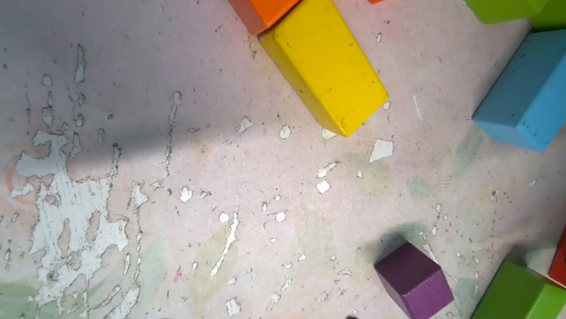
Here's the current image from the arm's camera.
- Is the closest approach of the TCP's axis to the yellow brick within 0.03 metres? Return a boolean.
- false
